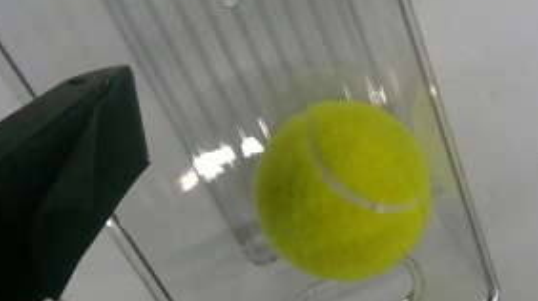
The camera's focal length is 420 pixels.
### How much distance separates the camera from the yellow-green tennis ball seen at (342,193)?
12.4 centimetres

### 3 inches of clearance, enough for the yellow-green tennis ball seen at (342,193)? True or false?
true

